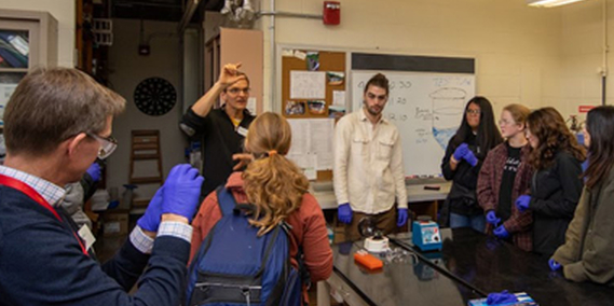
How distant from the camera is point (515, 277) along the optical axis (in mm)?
2371

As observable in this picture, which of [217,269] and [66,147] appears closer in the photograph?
[66,147]

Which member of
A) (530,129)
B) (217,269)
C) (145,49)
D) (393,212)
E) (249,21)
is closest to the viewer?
(217,269)

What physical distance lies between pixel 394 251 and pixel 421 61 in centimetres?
235

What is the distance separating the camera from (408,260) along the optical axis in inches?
108

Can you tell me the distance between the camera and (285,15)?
4486 millimetres

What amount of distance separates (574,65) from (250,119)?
3.16 meters

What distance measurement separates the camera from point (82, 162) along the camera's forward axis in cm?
121

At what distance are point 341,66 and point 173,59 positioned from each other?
4.68 m

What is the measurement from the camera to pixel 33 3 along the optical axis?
13.3 ft

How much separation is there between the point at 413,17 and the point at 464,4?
522mm

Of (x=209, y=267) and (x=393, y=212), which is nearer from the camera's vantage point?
(x=209, y=267)

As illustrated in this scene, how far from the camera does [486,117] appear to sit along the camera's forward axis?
394cm

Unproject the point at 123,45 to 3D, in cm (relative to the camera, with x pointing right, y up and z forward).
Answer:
(-241, 144, 857)

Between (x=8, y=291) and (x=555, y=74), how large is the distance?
16.8 feet

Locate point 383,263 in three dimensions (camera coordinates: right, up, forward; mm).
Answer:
(373, -527, 2708)

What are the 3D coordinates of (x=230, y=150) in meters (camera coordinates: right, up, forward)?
(-0.39, 0.01, 3.30)

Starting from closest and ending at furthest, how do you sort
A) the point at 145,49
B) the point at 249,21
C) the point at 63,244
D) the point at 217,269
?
the point at 63,244 < the point at 217,269 < the point at 249,21 < the point at 145,49

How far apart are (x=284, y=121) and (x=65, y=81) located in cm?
92

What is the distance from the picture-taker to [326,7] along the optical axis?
4.52 meters

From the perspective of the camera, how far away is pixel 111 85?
8.41 meters

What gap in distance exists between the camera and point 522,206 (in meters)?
2.86

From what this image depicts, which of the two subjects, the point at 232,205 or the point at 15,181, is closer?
the point at 15,181
